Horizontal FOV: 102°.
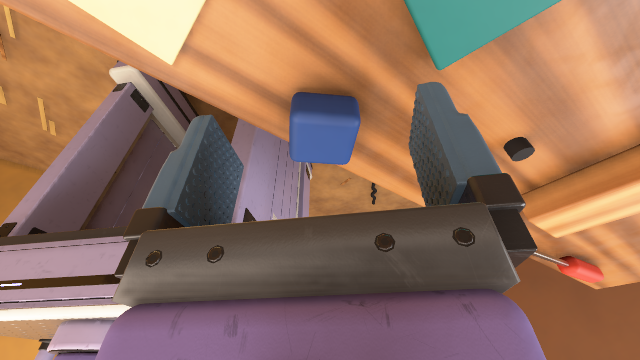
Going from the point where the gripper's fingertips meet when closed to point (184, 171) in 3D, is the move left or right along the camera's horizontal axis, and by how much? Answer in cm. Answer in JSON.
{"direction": "left", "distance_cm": 5.0}

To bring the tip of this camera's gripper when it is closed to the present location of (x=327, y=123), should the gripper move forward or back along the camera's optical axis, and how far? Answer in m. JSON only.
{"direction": "forward", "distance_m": 0.083}

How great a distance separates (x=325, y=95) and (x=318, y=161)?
0.060 metres

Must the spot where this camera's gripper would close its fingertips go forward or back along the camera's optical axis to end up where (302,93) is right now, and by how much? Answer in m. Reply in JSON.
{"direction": "forward", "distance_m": 0.095}

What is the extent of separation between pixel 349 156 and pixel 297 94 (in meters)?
0.073

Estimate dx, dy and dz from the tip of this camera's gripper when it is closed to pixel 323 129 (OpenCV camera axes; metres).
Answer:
(0.004, -0.018, 0.088)

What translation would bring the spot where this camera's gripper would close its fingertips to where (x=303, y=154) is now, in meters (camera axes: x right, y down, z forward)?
(-0.014, 0.001, 0.112)

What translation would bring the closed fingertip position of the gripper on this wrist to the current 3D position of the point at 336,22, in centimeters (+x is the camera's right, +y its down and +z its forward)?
(1.3, -8.9, 5.8)

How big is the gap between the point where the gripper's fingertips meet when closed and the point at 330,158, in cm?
11.7

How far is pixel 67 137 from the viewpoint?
4.576 ft

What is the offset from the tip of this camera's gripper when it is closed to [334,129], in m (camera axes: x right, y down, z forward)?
(0.014, -0.018, 0.088)

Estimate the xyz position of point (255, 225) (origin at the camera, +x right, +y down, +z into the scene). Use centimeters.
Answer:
(-1.8, 1.2, 7.1)

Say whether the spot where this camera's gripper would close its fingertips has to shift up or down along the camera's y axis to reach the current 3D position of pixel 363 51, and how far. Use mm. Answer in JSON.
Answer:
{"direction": "up", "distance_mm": 76}

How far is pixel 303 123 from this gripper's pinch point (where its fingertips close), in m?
0.087

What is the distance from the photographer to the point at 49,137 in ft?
4.577

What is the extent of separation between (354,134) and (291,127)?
2.11 inches

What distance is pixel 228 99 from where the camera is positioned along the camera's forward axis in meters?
0.239

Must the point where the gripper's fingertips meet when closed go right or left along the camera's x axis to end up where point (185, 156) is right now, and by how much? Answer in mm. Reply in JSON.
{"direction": "left", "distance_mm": 52}

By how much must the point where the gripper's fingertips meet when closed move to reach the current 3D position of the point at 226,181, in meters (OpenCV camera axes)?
(-0.044, 0.025, -0.002)

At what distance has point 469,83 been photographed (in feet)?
0.739
